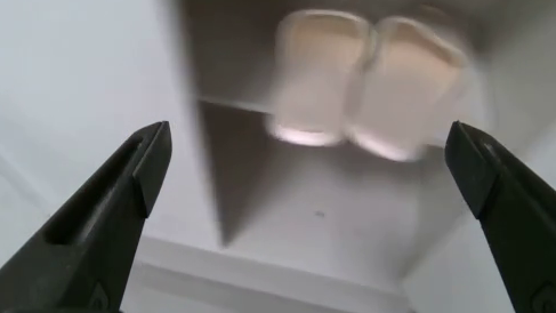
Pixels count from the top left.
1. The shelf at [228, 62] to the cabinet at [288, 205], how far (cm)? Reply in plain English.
The distance is about 24.2 cm.
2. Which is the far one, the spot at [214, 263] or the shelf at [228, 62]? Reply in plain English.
The spot at [214, 263] is the more distant one.
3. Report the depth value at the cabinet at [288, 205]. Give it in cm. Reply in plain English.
About 55.3 cm from the camera.
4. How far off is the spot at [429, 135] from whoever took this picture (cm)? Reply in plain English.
Close to 35.1 cm.
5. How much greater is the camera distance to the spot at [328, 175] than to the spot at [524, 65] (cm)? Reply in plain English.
Depth difference is 27.4 cm.
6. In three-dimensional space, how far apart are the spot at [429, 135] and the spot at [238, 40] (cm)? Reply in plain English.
23.2 cm or so.
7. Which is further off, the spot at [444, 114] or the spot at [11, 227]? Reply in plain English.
That would be the spot at [11, 227].
